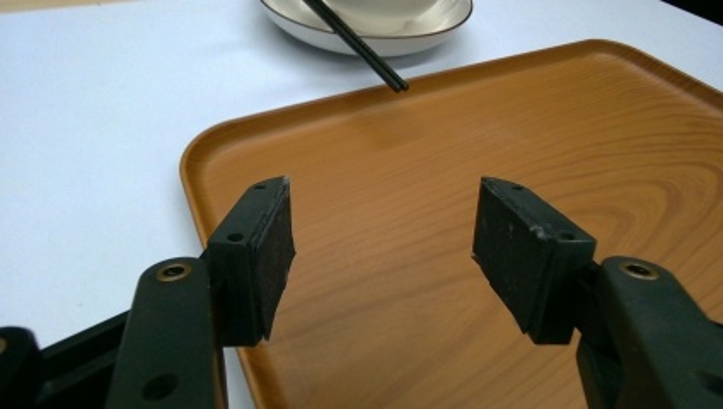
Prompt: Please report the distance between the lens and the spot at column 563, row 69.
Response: 30.6 centimetres

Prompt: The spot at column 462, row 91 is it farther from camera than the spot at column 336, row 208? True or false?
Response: true

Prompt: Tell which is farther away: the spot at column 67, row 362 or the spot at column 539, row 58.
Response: the spot at column 539, row 58

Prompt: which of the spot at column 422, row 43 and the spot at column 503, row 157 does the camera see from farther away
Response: the spot at column 422, row 43

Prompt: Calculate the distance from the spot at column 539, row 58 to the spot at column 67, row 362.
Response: 34.3 centimetres

